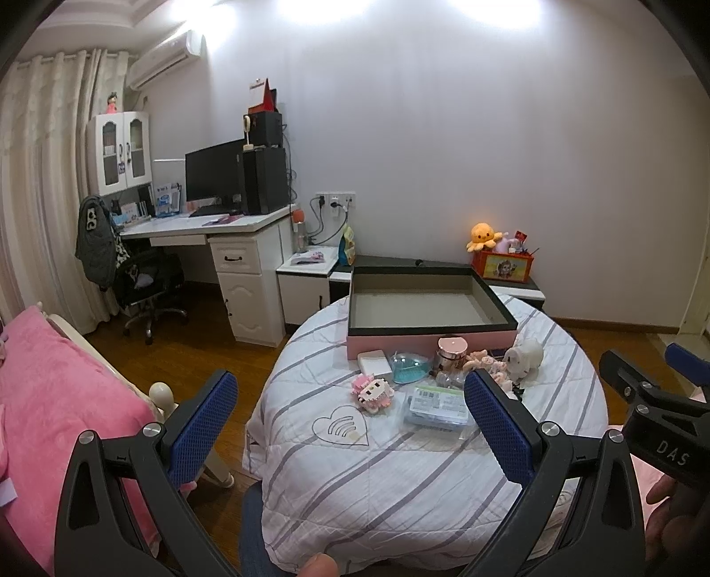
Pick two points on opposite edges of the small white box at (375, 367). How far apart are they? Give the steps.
Actual span ≈ 4.1 cm
Endpoints: (361, 371), (389, 365)
Span in pixels = √((389 − 361)² + (371 − 365)²) = 29 px
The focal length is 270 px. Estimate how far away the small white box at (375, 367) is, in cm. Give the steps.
Distance = focal length × actual span ÷ span in pixels = 270 × 4.1 ÷ 29 = 38.2 cm
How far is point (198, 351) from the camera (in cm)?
147.5
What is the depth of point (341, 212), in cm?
160.6
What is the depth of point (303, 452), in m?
0.270
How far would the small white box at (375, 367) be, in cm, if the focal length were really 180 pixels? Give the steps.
Distance = focal length × actual span ÷ span in pixels = 180 × 4.1 ÷ 29 = 25.4 cm
